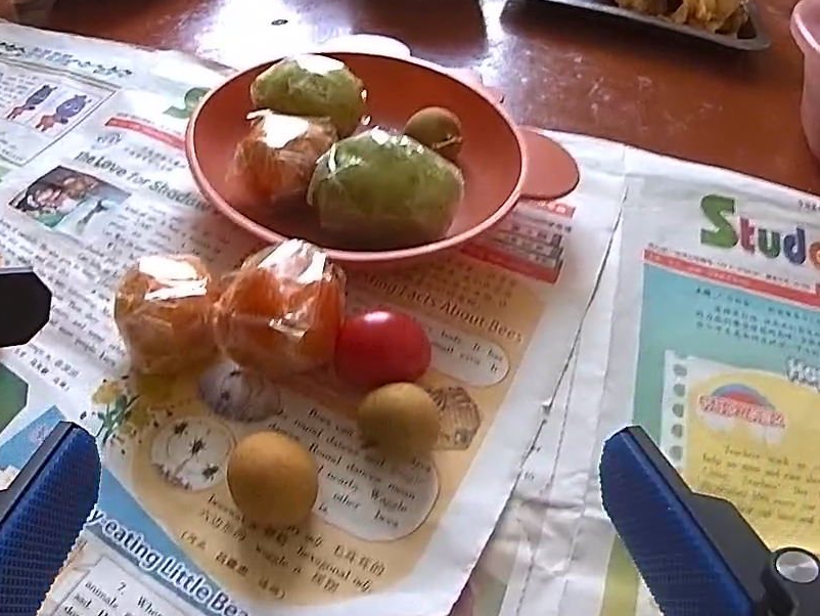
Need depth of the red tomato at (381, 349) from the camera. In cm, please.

18.7 centimetres

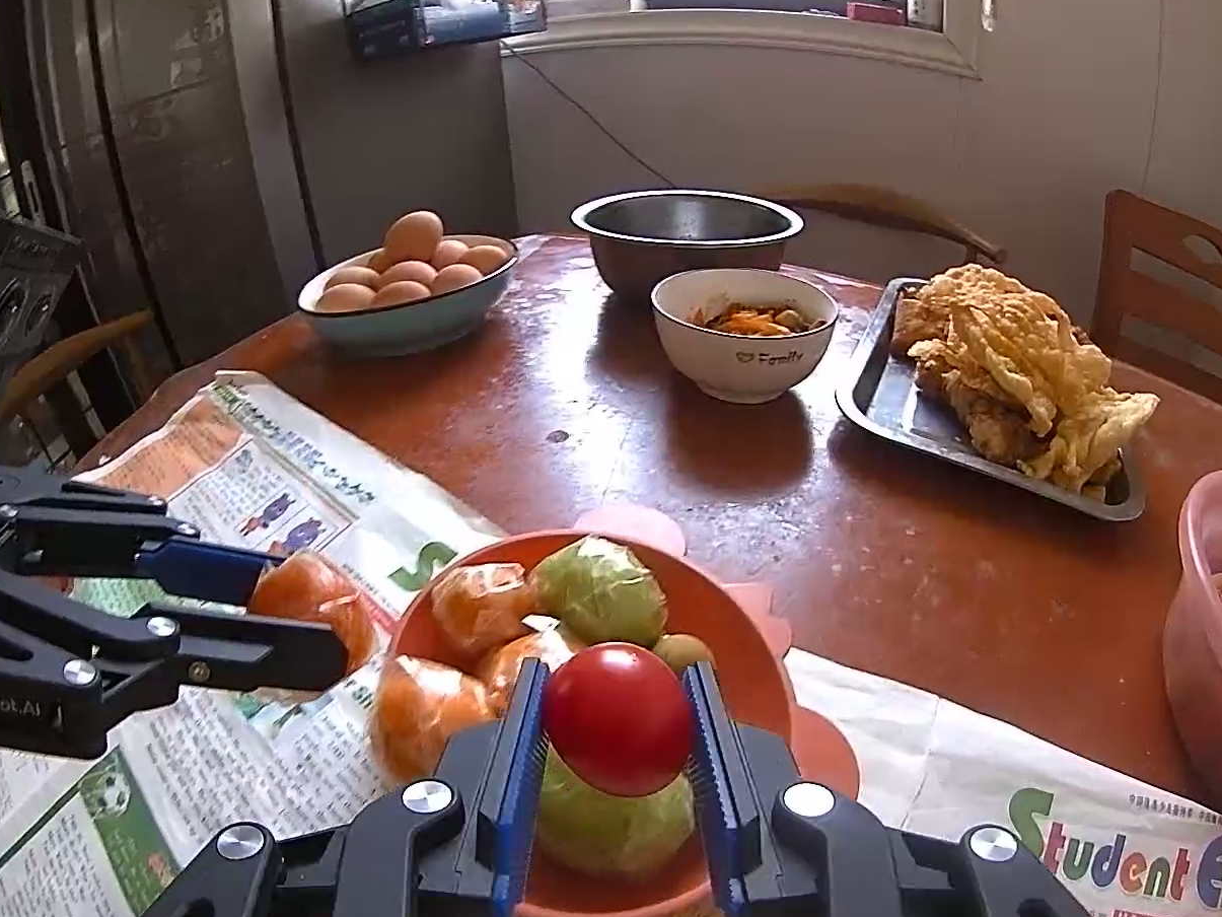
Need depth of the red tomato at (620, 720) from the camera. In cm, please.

10.4 centimetres

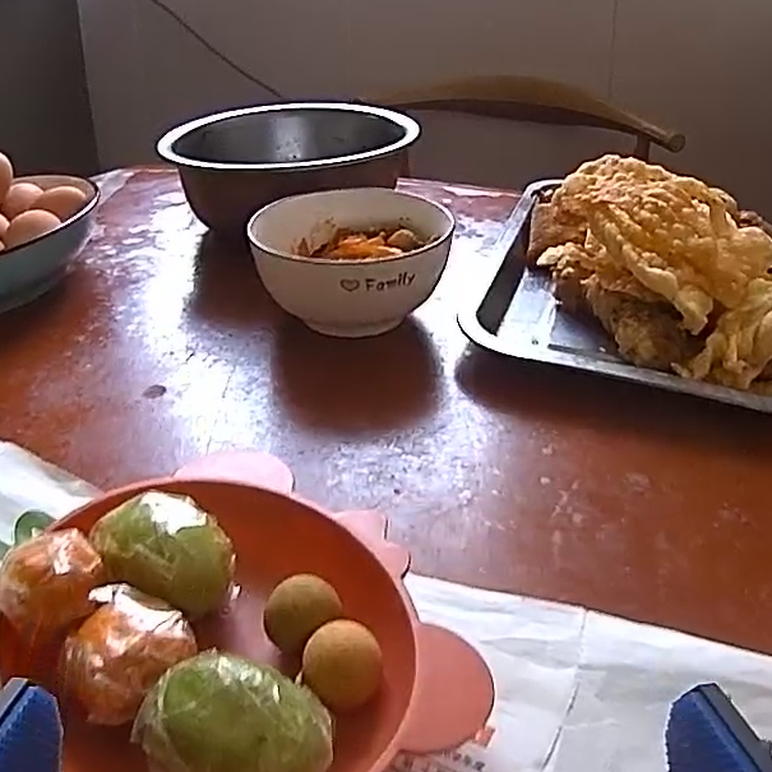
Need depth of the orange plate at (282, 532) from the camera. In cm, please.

29.0 centimetres

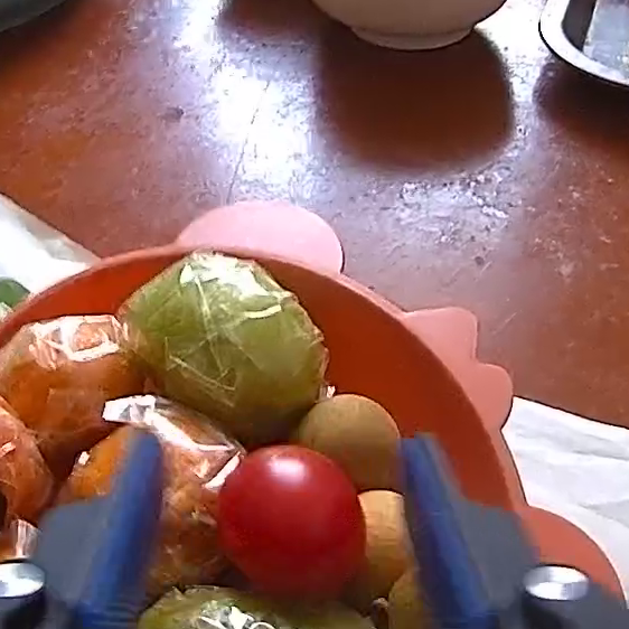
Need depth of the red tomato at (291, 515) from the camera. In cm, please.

11.6 centimetres

